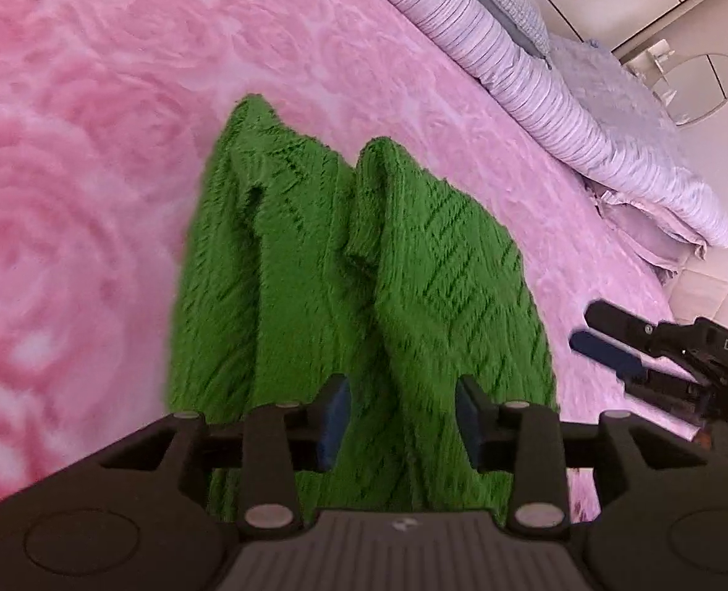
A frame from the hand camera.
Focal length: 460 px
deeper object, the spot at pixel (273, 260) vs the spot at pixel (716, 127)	spot at pixel (716, 127)
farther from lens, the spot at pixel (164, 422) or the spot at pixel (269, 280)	spot at pixel (269, 280)
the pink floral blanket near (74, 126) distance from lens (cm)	18.8
